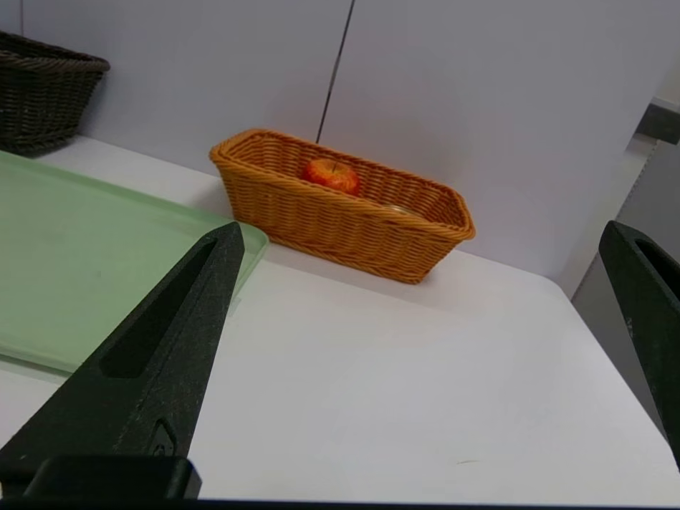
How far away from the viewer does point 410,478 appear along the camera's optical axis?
286 mm

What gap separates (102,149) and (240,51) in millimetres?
233

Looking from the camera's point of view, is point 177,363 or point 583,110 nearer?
point 177,363

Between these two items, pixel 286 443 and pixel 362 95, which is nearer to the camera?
pixel 286 443

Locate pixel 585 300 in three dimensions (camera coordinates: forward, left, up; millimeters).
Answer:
(756, -418, -78)

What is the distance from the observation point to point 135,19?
2.004 ft

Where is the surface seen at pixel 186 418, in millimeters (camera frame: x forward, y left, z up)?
(86, 28, -30)

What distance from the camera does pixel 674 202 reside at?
719 millimetres

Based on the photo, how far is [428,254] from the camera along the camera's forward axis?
501 mm

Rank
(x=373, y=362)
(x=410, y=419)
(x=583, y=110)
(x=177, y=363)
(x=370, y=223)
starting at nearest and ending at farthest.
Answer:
(x=177, y=363)
(x=410, y=419)
(x=373, y=362)
(x=370, y=223)
(x=583, y=110)

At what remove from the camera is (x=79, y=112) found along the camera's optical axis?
2.043ft

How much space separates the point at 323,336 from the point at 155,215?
0.802ft

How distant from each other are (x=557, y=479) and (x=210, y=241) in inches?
12.69

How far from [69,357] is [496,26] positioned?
563 millimetres

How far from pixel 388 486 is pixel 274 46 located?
533mm

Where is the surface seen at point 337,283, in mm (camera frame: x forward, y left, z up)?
(493, 2, -30)

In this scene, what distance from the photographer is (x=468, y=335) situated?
1.529 ft

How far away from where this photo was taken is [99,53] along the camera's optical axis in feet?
2.083

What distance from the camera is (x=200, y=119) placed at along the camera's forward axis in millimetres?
655

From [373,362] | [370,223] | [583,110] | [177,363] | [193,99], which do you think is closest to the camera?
[177,363]

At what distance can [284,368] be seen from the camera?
0.351 m

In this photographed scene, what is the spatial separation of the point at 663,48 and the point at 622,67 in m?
0.054

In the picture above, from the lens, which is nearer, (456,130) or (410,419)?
(410,419)
